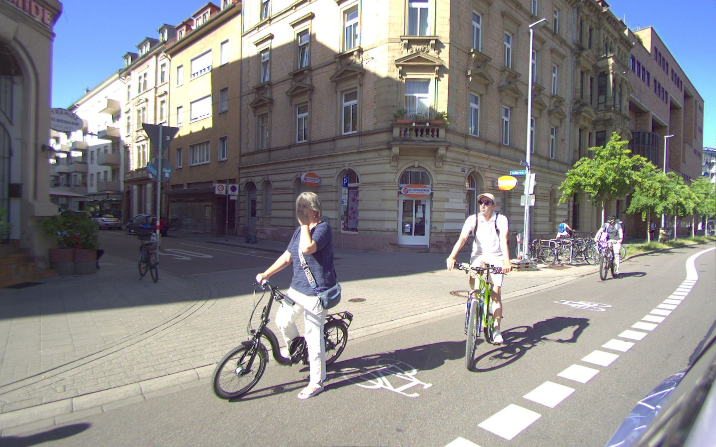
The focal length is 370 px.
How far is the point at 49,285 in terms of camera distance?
7448 millimetres

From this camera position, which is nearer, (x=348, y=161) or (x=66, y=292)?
(x=66, y=292)

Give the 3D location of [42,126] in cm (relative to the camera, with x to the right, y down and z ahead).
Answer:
(-741, -213, 882)

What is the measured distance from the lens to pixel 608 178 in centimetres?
1897

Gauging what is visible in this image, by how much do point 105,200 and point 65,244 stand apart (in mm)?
44848

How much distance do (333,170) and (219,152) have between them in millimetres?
11379

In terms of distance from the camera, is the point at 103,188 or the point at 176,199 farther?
the point at 103,188

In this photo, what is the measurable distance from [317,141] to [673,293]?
15.2m

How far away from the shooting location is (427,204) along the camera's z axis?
1646 cm

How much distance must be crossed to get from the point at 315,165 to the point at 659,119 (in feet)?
146

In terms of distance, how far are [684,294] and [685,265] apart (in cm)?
818

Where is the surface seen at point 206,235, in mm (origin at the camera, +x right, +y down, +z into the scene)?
(-9886, 1051, 24908)

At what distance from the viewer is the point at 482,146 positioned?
17842 mm

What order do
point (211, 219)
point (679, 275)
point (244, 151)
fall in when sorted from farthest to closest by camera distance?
point (211, 219)
point (244, 151)
point (679, 275)

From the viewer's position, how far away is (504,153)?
1911 cm

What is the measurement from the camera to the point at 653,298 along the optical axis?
7.58 m

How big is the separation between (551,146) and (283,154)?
1622 cm

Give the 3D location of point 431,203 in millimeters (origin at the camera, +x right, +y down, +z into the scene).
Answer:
(3482, -684, 16463)

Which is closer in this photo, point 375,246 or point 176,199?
point 375,246

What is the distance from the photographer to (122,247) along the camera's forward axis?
17.0 metres

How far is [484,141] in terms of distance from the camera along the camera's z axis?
17.9 metres

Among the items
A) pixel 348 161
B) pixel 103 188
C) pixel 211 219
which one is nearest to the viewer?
pixel 348 161

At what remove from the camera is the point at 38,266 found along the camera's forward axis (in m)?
8.51
